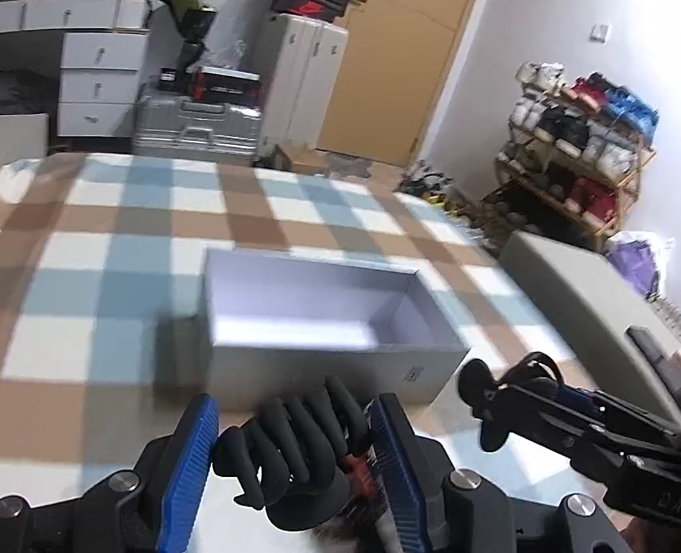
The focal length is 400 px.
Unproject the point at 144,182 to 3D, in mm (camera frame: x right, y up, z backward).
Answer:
(-245, 124, -460)

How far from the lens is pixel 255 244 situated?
16.50 inches

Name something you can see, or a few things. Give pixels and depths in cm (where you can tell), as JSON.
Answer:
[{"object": "black hand-shaped jewelry stand", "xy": [294, 464], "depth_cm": 10.3}, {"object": "checked tablecloth", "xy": [84, 251], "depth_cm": 31.6}, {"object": "shoe rack", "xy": [576, 146], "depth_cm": 133.7}, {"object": "white drawer desk", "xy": [78, 48], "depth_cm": 113.5}, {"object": "open grey box", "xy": [327, 336]}, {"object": "grey bench", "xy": [576, 290], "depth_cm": 52.1}]

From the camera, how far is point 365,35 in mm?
1989

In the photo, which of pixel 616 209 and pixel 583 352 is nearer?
pixel 583 352

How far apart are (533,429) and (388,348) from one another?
0.368 ft

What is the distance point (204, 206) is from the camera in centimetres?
45.3

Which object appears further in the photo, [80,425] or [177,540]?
[80,425]

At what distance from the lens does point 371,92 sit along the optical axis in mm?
2224

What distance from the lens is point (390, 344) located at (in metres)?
0.35

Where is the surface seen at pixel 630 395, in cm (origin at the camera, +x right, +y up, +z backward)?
(38.2, -14.2, -40.7)

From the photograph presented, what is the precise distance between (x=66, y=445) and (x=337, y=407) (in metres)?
0.17

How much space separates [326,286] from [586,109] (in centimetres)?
153.9

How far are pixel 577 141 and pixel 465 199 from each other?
0.90 metres

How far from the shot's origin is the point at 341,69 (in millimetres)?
2082

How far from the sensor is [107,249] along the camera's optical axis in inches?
13.02

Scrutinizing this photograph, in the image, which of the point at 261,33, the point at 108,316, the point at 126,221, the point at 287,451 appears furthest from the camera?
the point at 261,33

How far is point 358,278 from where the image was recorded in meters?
0.33
